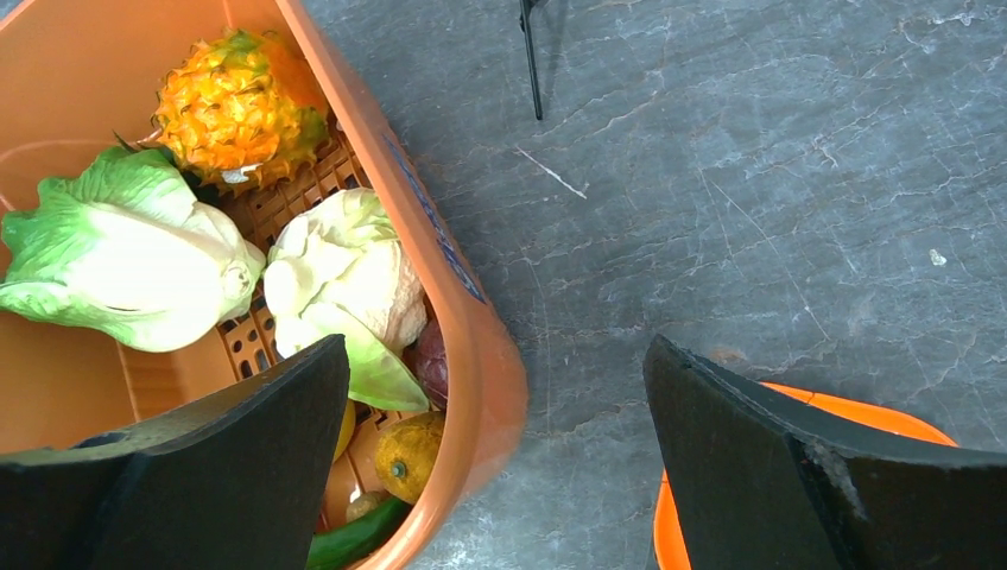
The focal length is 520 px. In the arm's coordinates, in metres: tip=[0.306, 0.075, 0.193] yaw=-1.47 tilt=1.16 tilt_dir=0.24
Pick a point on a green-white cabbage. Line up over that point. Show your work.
Green-white cabbage: at (341, 282)
Going straight down, the gripper lands at: (589, 384)
Error right in the picture ≈ -0.115 m
Error up in the picture ≈ 0.051 m
Picture right, in the arm's axes = (cos(yaw), sin(yaw)) = (cos(-1.47), sin(-1.47)) = (0.101, -0.995)
Picture up, in the arm's axes = (-sin(yaw), cos(yaw)) = (0.995, 0.101)
Move = error right × picture right + error up × picture up = -0.115 × (0.101, -0.995) + 0.051 × (0.995, 0.101) = (0.039, 0.120) m
New position = tip + move = (0.306, 0.075) + (0.039, 0.120) = (0.345, 0.195) m
Length of the move = √(0.039² + 0.120²) = 0.126 m
Lined up before moving (within 0.02 m)? 0.126 ≥ 0.02, so no
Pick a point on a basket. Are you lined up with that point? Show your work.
Basket: at (82, 385)
Going straight down, the gripper lands at: (589, 384)
Error right in the picture ≈ -0.312 m
Error up in the picture ≈ 0.000 m
Picture right, in the arm's axes = (cos(yaw), sin(yaw)) = (cos(-1.47), sin(-1.47)) = (0.101, -0.995)
Picture up, in the arm's axes = (-sin(yaw), cos(yaw)) = (0.995, 0.101)
Move = error right × picture right + error up × picture up = -0.312 × (0.101, -0.995) + 0.000 × (0.995, 0.101) = (-0.032, 0.310) m
New position = tip + move = (0.306, 0.075) + (-0.032, 0.310) = (0.274, 0.385) m
Length of the move = √((-0.032)² + 0.310²) = 0.312 m
Lined up (within 0.02 m)? 0.312 ≥ 0.02, so no
